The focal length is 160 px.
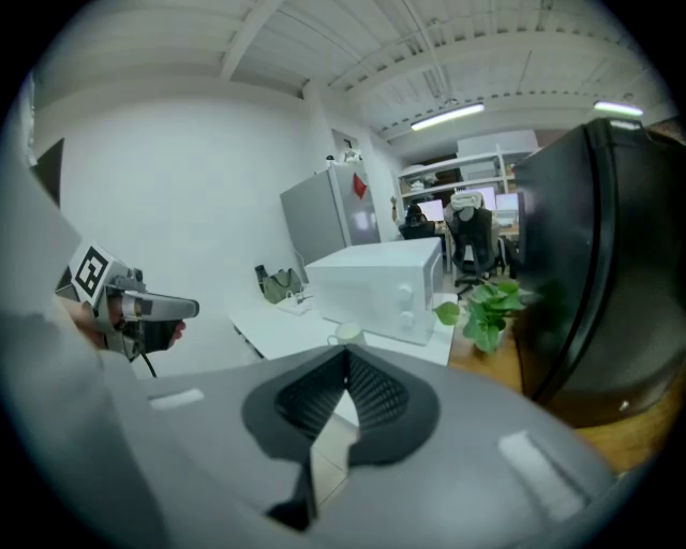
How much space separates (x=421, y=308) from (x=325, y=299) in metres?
0.368

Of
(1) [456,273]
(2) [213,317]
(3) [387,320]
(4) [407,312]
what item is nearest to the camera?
(4) [407,312]

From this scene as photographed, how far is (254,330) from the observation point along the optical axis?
2.366 feet

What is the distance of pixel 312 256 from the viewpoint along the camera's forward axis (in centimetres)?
119.6

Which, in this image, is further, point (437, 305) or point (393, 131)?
point (393, 131)

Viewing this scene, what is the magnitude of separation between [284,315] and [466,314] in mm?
796

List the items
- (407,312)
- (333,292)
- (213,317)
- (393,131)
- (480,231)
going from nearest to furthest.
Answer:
(407,312) → (333,292) → (213,317) → (480,231) → (393,131)

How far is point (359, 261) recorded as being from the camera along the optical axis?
508 mm

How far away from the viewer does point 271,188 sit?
1159 millimetres

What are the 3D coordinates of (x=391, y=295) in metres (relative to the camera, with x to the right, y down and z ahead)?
(0.125, 0.068, 0.420)

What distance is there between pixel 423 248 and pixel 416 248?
0.024 meters

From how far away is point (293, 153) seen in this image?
4.197 feet

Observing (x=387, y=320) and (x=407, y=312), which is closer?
(x=407, y=312)

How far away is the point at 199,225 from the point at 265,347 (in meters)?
0.872

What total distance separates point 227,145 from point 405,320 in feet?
5.080

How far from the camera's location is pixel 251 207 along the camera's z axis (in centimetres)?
105.1

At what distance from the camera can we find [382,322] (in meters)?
0.478

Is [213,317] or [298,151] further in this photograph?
[298,151]

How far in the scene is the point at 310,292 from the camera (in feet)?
3.466

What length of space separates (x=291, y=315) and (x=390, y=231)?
2.229m

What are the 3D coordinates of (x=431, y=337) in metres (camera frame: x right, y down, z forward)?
(0.269, 0.209, 0.447)

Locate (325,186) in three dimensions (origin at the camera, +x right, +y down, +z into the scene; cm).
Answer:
(-12.0, -51.4, 91.7)

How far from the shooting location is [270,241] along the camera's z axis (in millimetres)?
1174
